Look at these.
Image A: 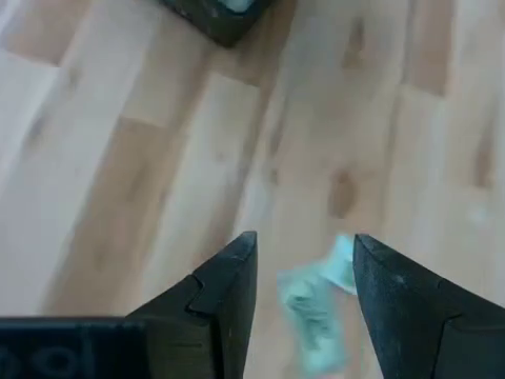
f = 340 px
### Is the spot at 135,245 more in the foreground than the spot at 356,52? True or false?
true

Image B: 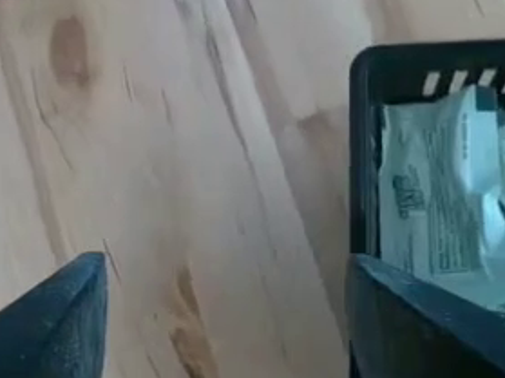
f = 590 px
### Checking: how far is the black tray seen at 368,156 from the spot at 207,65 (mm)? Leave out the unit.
86

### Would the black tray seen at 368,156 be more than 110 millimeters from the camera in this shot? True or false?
true

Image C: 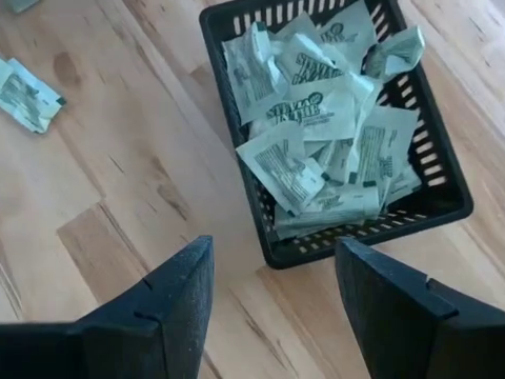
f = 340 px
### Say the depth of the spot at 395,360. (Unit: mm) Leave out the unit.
73

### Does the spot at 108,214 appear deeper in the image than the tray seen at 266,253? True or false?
true

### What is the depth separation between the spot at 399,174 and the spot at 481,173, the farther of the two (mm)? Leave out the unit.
32

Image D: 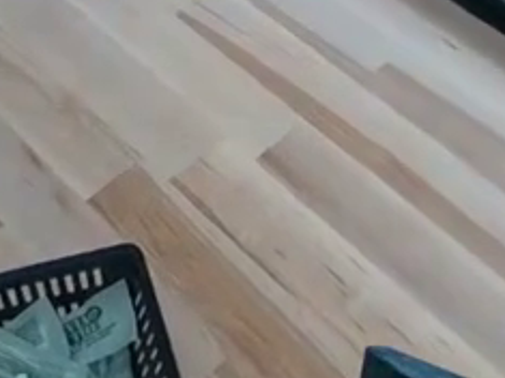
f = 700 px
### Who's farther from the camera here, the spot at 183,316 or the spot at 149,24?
spot at 149,24

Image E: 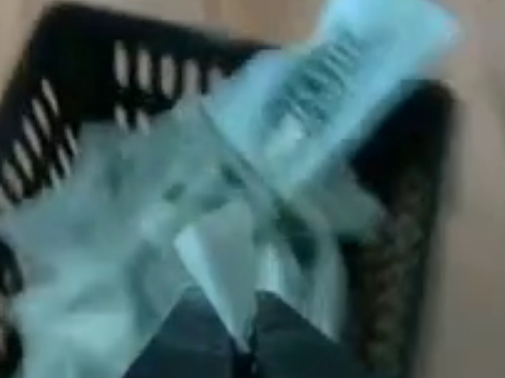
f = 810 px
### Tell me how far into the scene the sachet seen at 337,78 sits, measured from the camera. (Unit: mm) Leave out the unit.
207

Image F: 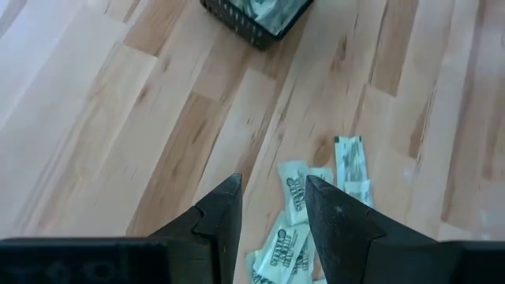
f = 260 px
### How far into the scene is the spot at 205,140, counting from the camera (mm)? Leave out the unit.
254

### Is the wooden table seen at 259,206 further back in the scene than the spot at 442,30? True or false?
false

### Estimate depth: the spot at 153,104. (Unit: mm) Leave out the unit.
251

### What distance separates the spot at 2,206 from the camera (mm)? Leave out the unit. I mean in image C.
242

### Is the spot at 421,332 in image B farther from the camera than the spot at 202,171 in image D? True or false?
false

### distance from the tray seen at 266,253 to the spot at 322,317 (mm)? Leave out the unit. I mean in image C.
80

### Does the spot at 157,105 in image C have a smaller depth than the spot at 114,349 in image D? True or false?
true

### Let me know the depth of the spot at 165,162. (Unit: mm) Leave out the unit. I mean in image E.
215

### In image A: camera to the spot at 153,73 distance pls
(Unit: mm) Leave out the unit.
227

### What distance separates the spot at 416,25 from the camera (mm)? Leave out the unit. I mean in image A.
269

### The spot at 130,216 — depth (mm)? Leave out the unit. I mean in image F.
229

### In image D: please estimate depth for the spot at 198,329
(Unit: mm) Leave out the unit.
359

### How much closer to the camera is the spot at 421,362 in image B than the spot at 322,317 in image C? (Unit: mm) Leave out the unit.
142

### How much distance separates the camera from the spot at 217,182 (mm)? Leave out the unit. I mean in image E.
211

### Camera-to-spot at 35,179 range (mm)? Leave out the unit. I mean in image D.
391

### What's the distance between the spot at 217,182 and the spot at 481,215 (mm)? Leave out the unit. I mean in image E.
92

